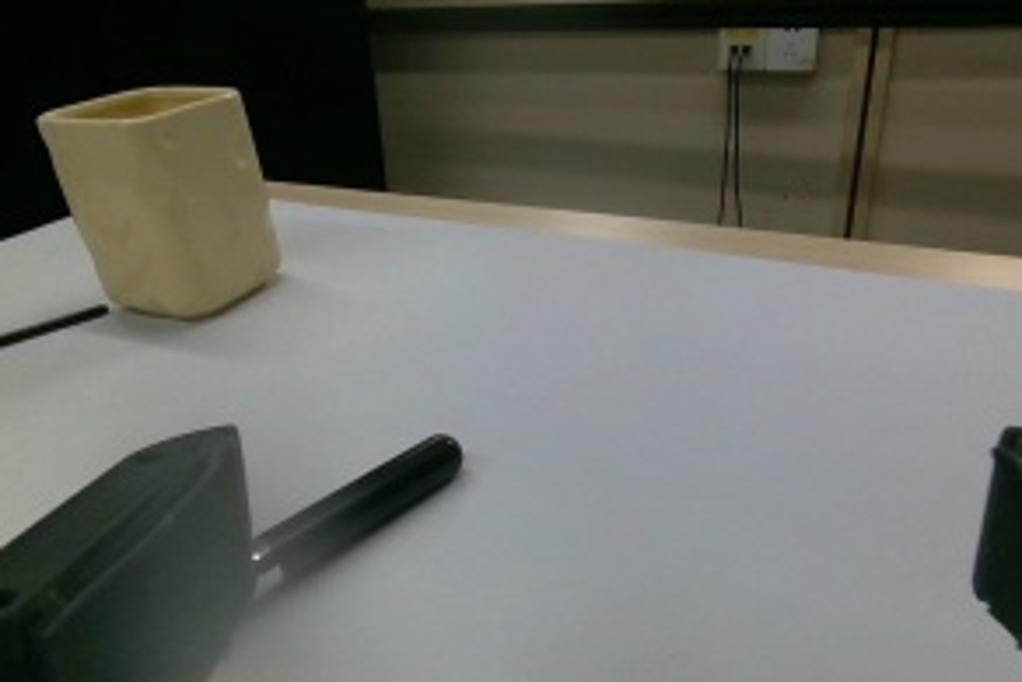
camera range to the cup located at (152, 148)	0.367m
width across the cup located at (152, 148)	0.098m
